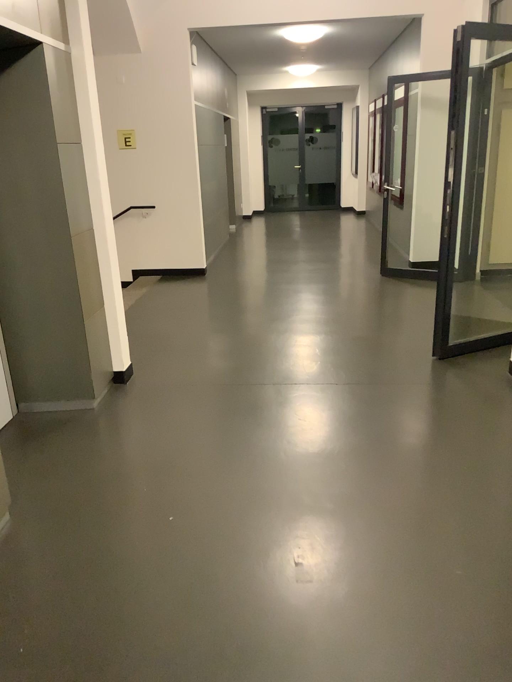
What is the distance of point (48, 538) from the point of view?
2.37 meters

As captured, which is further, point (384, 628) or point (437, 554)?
point (437, 554)

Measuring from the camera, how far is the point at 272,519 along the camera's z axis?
243 cm

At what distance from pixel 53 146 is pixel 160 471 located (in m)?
1.82

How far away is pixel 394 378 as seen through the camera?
380 cm

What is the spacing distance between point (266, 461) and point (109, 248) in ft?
5.87

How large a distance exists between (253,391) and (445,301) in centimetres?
158

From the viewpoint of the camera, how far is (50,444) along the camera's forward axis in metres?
3.14

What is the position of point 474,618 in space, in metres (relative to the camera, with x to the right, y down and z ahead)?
(0.73, 0.95, 1.89)

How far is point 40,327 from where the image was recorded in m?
3.39

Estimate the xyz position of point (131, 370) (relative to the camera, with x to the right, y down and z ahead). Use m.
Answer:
(-0.90, 0.27, 4.11)

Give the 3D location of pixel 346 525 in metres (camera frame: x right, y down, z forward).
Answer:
(0.39, 0.80, 2.37)

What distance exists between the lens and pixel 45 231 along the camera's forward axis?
10.5 ft

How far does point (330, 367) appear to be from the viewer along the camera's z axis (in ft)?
13.2

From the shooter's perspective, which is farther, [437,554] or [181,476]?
[181,476]

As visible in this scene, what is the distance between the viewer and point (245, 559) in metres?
2.19

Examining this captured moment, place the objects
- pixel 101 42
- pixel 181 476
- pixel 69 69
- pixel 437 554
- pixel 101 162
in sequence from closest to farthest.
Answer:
1. pixel 437 554
2. pixel 181 476
3. pixel 69 69
4. pixel 101 162
5. pixel 101 42

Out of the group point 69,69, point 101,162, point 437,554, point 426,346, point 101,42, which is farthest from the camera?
point 426,346

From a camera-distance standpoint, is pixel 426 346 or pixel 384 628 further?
pixel 426 346

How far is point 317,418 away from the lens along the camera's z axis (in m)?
3.31

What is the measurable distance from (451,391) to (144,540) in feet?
7.06

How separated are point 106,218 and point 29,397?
1240 mm

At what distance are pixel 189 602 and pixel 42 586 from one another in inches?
22.5
